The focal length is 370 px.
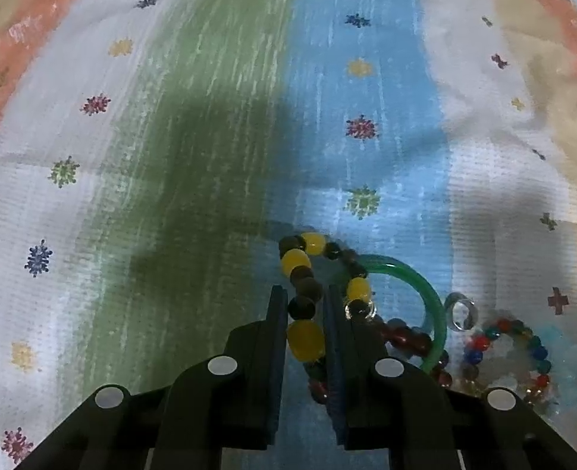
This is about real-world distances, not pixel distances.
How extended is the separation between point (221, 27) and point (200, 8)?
3.5cm

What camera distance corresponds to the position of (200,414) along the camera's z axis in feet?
0.222

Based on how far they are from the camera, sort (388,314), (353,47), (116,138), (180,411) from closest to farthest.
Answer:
(180,411) → (388,314) → (116,138) → (353,47)

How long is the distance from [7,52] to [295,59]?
276mm

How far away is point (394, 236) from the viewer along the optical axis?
207 mm

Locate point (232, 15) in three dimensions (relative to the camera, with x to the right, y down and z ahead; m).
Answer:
(-0.048, -0.179, 0.259)

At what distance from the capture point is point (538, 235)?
20.9cm

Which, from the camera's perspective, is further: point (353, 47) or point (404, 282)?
point (353, 47)

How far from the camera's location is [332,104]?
0.237 m

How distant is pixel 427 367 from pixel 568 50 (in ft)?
1.315

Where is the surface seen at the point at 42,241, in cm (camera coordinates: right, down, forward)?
(-14.9, 0.7, 18.5)

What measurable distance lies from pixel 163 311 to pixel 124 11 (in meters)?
0.259

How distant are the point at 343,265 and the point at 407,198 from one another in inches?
2.40

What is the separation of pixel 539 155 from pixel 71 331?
33.8 centimetres

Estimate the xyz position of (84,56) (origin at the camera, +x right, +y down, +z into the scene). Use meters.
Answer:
(-0.167, -0.140, 0.236)

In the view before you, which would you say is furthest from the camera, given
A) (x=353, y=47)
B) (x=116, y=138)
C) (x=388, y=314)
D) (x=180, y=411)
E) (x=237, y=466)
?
(x=353, y=47)

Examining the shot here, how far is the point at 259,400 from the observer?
7.5cm

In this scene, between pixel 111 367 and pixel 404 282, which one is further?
pixel 404 282

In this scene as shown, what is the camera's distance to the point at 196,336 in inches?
7.06

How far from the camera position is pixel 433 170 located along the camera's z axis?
0.220 metres

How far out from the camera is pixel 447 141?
228 mm

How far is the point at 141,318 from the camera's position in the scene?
178mm

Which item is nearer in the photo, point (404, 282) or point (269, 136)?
point (404, 282)
